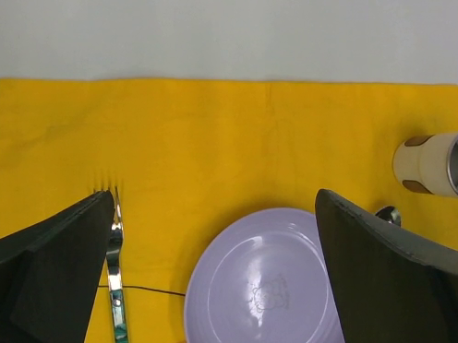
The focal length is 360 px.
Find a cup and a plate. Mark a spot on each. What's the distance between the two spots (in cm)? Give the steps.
Cup: at (457, 164), depth ≈ 41.8 cm
Plate: at (259, 313), depth ≈ 38.2 cm
Offset in the image plane ≈ 28.5 cm
Depth offset = 41.8 - 38.2 = 3.6 cm
Straight-line distance = sqrt(offset in the image plane^2 + depth offset^2) = sqrt(28.5^2 + 3.6^2) = 28.7 cm
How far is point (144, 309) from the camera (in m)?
0.354
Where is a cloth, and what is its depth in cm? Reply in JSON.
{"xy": [198, 155], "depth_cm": 37.2}
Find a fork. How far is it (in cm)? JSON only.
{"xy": [116, 240], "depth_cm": 34.9}
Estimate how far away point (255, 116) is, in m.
0.390
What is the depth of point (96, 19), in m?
0.352
